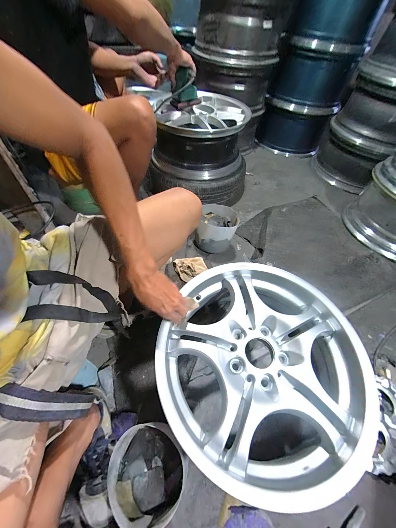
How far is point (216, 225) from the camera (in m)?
0.769
